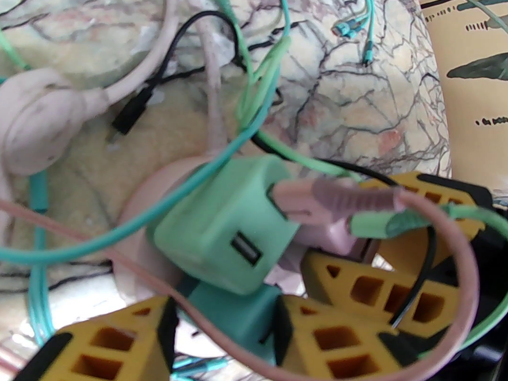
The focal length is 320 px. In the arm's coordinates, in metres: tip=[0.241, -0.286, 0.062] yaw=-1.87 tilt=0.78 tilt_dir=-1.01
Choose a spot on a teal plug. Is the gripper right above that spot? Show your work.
Teal plug: pixel (226, 234)
Where the gripper would land: (209, 298)
Gap right in the image ≈ -0.002 m
Gap up in the image ≈ 0.022 m
Image right, in the arm's axes = (cos(yaw), sin(yaw)) = (cos(-1.87), sin(-1.87)) = (-0.295, -0.956)
Image up, in the arm's axes = (-sin(yaw), cos(yaw)) = (0.956, -0.295)
Move = gap right × image right + gap up × image up = -0.002 × (-0.295, -0.956) + 0.022 × (0.956, -0.295) = (0.022, -0.005) m
Target = tip + move = (0.241, -0.286) + (0.022, -0.005) = (0.263, -0.291) m
Length of the move = √(0.022² + (-0.005)²) = 0.023 m
Lined up (within 0.02 m)? 0.023 ≥ 0.02, so no
